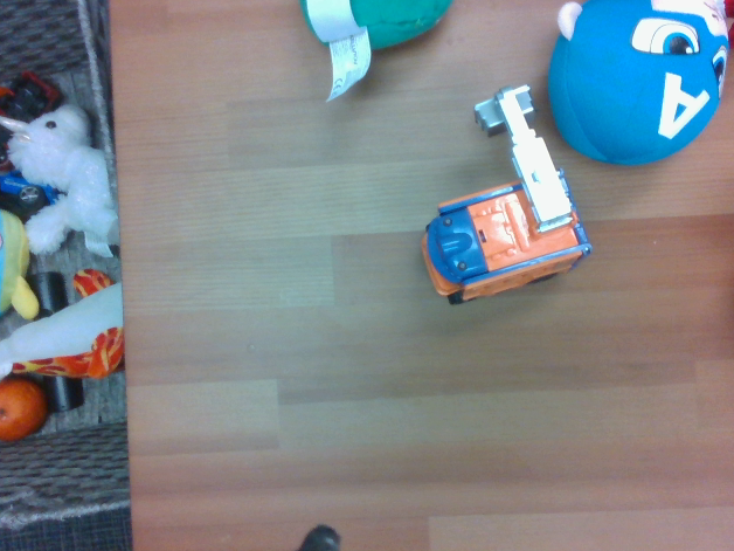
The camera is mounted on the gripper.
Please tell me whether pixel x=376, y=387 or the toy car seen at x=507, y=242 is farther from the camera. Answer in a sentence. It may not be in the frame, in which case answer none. That's pixel x=376, y=387.
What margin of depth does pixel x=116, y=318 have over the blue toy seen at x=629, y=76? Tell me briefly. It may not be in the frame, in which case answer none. 0.497 m, approximately.
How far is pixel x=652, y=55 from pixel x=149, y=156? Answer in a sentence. I get 0.293 m.
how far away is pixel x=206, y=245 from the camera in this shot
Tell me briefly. Around 0.437 m.
